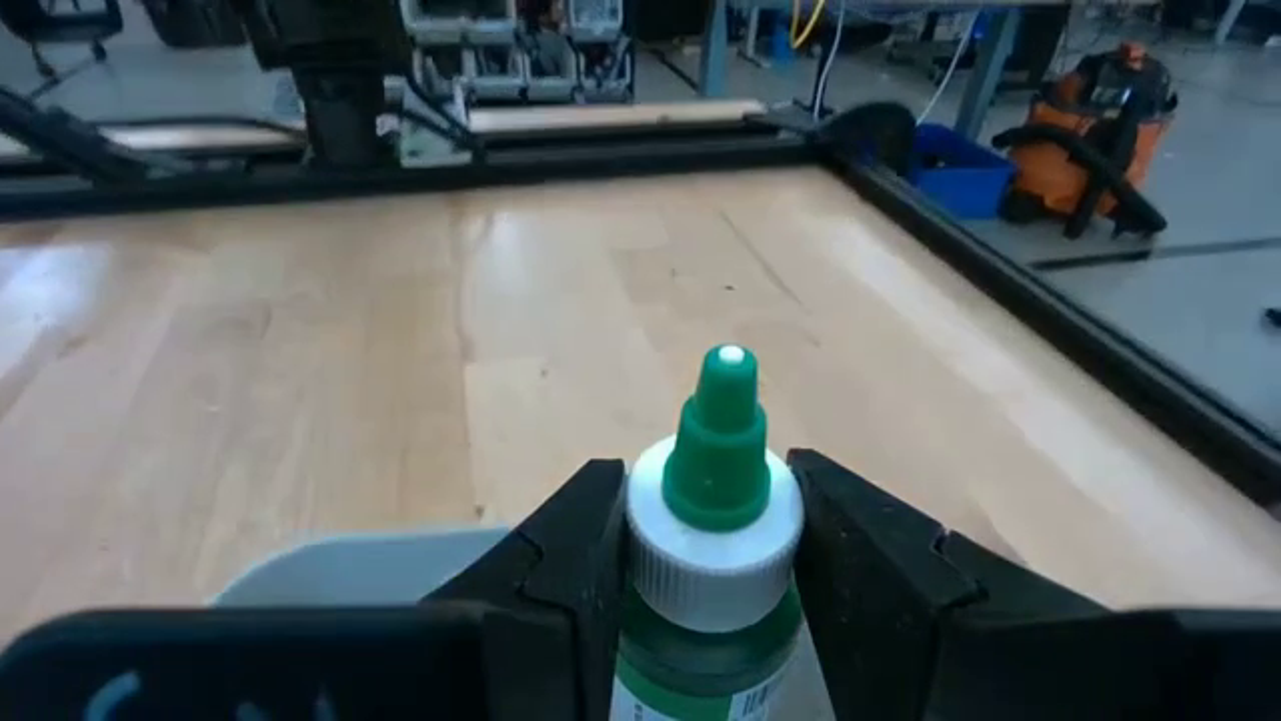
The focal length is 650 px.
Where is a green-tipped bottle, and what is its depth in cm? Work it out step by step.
Position in the image: (713, 493)
Opposite edges: (630, 529), (798, 540)
Apparent size = √((798 - 630)² + (540 - 529)²) = 168 px
Real size ≈ 2.2 cm
Depth = focal length × real size / apparent size = 650 × 2.2 / 168 = 8.5 cm
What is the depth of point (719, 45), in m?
2.22
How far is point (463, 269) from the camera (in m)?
0.38
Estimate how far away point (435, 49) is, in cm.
181.7
